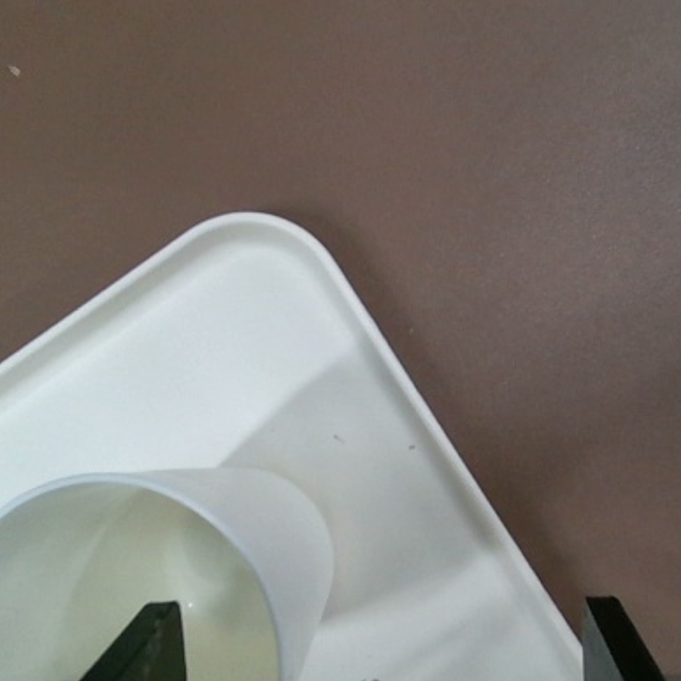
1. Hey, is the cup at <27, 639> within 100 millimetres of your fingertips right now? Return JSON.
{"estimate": true}
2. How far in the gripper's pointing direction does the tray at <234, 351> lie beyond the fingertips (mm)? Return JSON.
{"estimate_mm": 61}
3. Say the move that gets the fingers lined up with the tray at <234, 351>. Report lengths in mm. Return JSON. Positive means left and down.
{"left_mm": 50, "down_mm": -57}
